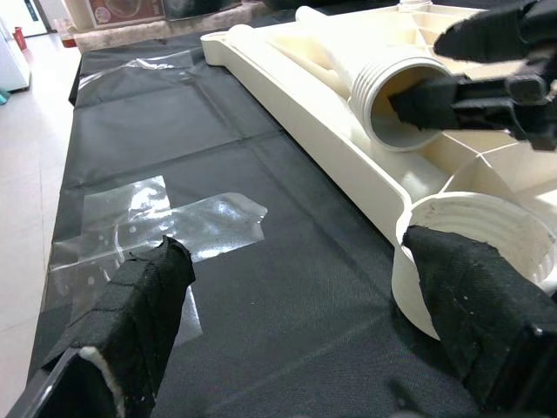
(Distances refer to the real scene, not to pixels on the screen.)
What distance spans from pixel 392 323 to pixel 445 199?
0.06 metres

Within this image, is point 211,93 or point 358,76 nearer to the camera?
point 358,76

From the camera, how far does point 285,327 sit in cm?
16.2

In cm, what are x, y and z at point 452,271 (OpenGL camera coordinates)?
(3.8, -1.4, -8.0)

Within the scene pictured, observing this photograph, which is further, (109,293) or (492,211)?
(492,211)

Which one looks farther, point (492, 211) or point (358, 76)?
point (358, 76)

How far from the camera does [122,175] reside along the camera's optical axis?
0.29m

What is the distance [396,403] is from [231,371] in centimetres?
6.6

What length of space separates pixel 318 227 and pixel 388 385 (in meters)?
0.10

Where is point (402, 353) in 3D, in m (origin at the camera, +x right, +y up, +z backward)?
(0.050, -0.060, -0.148)

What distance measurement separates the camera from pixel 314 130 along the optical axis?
262 mm

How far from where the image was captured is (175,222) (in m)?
0.23

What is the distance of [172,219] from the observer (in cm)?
23.3

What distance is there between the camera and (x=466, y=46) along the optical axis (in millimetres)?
168

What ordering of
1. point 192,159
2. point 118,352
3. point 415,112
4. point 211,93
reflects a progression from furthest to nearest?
point 211,93 > point 192,159 > point 415,112 > point 118,352

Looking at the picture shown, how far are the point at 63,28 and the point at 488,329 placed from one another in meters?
1.24

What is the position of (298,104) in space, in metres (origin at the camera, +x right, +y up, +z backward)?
(0.012, 0.083, -0.281)

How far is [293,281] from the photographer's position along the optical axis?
0.18 meters

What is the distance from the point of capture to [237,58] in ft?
1.39

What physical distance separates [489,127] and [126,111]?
0.36m

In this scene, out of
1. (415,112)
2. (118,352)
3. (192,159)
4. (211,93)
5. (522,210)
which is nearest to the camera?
(118,352)

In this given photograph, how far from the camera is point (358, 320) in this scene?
0.16 meters
